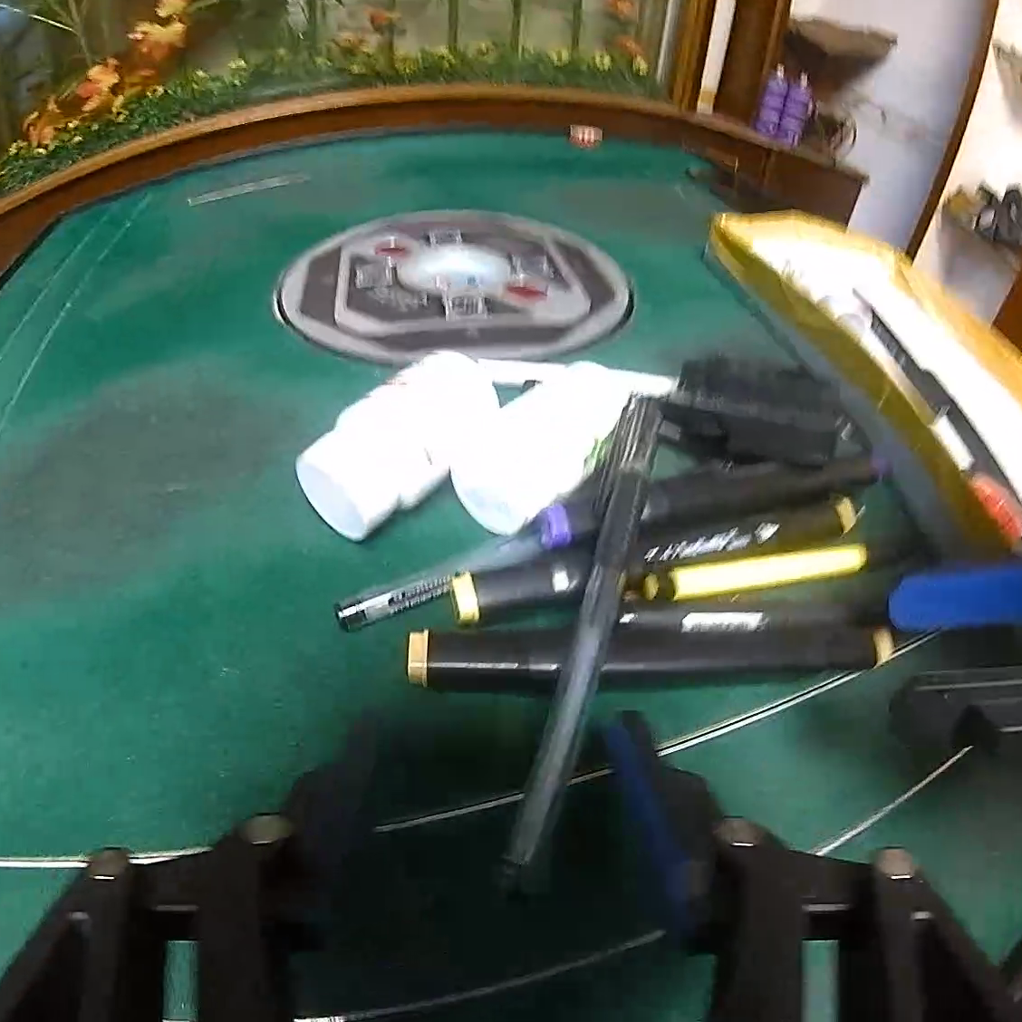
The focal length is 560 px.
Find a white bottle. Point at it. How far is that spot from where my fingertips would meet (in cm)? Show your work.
Where the fingertips would meet: pixel (496, 721), depth ~ 13.1 cm
White bottle: pixel (388, 451), depth ~ 15.2 cm
Ahead = object depth - fingertip depth = 15.2 - 13.1 = 2.1 cm
Right of the fingertips ~ -3.1 cm
Down from the fingertips ~ -7.0 cm
Distance = sqrt(ahead**2 + right**2 + down**2) = sqrt(2.1**2 + (-3.1)**2 + (-7.0)**2) = 7.9 cm
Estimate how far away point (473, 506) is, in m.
0.171
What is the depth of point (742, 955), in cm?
5.2
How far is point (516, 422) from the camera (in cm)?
16.4
